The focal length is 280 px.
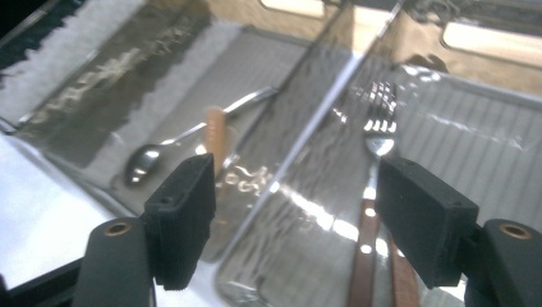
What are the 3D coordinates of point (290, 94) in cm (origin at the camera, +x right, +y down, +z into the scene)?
(1.5, -4.5, 21.1)

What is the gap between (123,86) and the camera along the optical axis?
315mm

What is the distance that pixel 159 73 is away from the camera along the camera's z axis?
13.68 inches

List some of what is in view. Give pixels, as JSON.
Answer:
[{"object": "wooden-handled fork", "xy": [373, 192]}]

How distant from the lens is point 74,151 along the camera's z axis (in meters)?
0.289

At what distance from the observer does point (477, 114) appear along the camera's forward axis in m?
0.239

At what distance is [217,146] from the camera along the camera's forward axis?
257mm

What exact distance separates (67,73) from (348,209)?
1.371ft

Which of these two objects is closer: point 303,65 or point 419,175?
point 419,175

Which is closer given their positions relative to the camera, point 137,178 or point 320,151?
point 320,151

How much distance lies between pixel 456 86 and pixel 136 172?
1.046 ft

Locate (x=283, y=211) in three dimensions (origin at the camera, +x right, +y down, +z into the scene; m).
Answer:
(0.008, 0.038, 0.184)

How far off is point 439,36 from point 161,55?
0.306m

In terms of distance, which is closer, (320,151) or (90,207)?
(320,151)

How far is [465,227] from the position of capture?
6.7cm

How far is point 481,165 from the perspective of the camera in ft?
0.714

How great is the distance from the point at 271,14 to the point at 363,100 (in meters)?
0.169

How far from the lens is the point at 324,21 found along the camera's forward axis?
29.3cm
